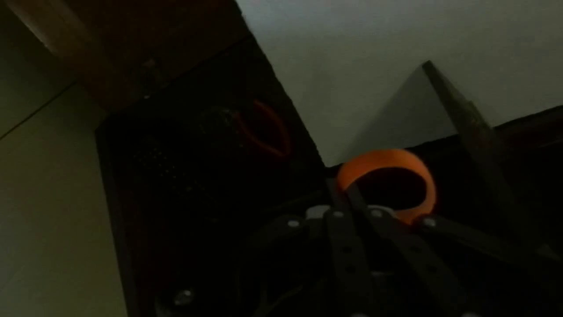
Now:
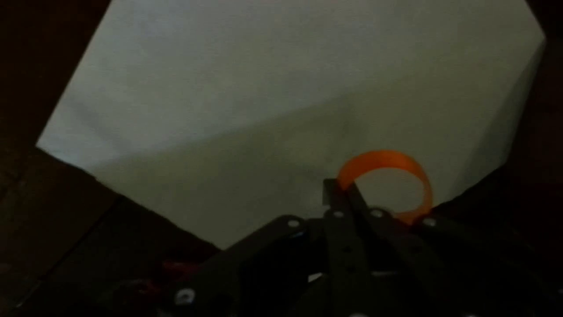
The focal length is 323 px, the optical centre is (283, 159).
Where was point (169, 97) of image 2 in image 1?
out of view
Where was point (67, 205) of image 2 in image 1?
[212, 26]
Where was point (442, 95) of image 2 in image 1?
[503, 32]
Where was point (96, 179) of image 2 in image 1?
[241, 13]
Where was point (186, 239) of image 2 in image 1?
[275, 87]
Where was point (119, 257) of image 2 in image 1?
[225, 84]
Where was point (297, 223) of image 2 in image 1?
on the gripper
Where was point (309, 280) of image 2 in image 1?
on the gripper
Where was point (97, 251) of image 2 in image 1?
[213, 72]
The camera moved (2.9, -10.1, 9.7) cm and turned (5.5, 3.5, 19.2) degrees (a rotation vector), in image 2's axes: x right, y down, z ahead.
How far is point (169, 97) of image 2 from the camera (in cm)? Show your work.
Match in image 1: out of view, so can't triangulate
Depth by eye ≈ 19.7 cm
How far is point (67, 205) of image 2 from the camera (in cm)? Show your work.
Match in image 1: (212, 26)
Lens distortion: small
Corrected for the turn = (212, 26) rotated by (-5.5, -3.5, -19.2) degrees = (159, 91)
Disparity in y = 91 - 205 = -114 px
Pixels from centre = 91 - 159 = -68 px
Depth = (focal length × move down - pixels from centre × move ahead) / disparity = (323 × (-10.1) - (-68) × 9.7) / (-114) = (-3262.3 - (-659.6)) / (-114) = -2602.7 / (-114) = 22.8 cm
